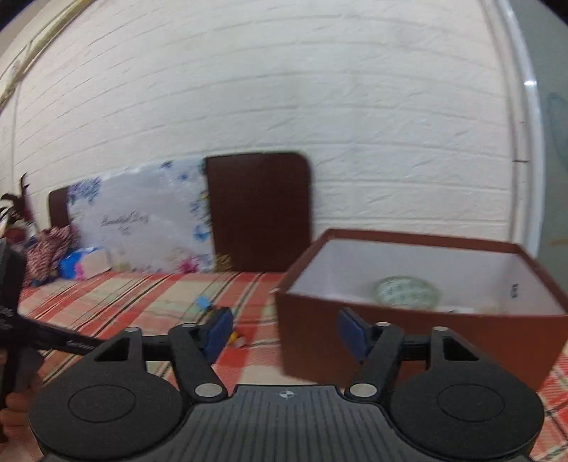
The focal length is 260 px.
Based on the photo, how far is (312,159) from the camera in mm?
481

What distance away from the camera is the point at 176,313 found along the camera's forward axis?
1.230 ft

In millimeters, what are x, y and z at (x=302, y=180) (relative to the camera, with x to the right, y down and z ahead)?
(25, -127, 474)

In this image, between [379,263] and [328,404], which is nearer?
[328,404]

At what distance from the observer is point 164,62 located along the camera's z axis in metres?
0.448

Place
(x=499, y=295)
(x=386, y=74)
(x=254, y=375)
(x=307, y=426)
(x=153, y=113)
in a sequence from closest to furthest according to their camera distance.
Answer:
(x=307, y=426) < (x=254, y=375) < (x=499, y=295) < (x=386, y=74) < (x=153, y=113)

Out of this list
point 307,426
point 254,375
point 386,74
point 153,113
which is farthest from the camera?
point 153,113

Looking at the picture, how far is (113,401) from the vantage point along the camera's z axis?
44mm

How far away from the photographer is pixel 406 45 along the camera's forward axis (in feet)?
1.264

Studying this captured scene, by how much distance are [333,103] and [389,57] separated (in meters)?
0.169

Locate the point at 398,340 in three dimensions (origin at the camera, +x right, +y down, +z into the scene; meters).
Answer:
(0.038, 0.031, 0.081)

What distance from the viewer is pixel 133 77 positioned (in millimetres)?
464

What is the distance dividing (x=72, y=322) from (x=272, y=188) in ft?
1.448

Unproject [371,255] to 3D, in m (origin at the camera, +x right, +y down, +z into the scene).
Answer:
(0.113, 0.008, 0.349)

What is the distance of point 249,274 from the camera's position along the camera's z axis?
1.631ft

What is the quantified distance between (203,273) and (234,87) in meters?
0.397

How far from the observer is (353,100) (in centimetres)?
43.9

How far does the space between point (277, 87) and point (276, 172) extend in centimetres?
17.8

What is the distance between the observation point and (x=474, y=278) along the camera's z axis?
0.298 m

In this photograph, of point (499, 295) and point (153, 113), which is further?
point (153, 113)

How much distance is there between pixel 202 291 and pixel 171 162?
0.909ft

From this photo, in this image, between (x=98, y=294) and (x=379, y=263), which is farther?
(x=98, y=294)

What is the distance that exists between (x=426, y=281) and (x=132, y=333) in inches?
13.53
